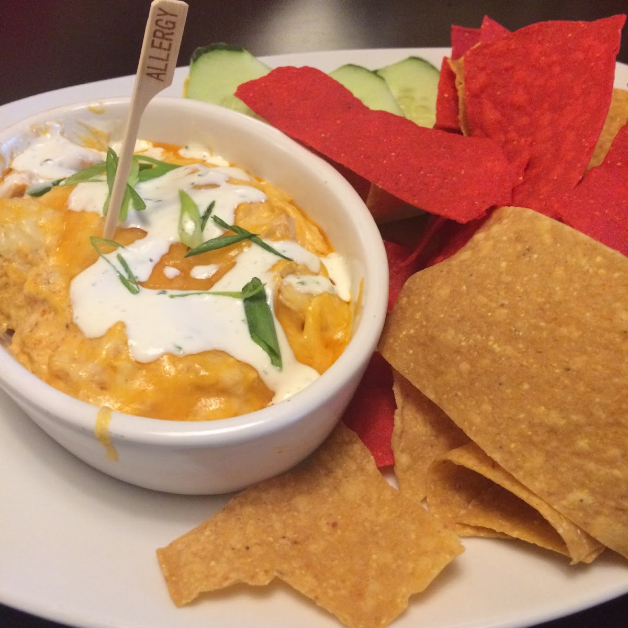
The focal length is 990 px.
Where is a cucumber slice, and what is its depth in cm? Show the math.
Location: (222, 75)
Edges: (185, 82), (268, 66)
Span in the image = sqrt((268 - 185)^2 + (82 - 66)^2) = 85 px
Physical span: about 3.3 cm
Depth = focal length * physical span / span in the image = 990 * 3.3 / 85 = 38.4 cm
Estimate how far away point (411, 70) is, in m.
0.411
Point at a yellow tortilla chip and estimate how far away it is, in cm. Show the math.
Location: (502, 504)
Edges: (430, 468), (598, 554)
Span in the image = sqrt((598 - 430)^2 + (554 - 468)^2) = 189 px
Physical span: about 5.5 cm
Depth = focal length * physical span / span in the image = 990 * 5.5 / 189 = 28.8 cm
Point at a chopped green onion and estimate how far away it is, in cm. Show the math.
Location: (230, 238)
Edges: (188, 251), (291, 258)
Span in the image = sqrt((291 - 188)^2 + (258 - 251)^2) = 103 px
Physical span: about 3.1 cm
Depth = focal length * physical span / span in the image = 990 * 3.1 / 103 = 29.8 cm
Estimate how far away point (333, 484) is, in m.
0.300
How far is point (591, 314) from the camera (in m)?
0.281
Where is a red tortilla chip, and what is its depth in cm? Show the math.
Location: (383, 144)
Edges: (244, 83), (509, 200)
Span in the image = sqrt((509 - 244)^2 + (200 - 83)^2) = 290 px
Physical span: about 9.6 cm
Depth = focal length * physical span / span in the image = 990 * 9.6 / 290 = 32.8 cm
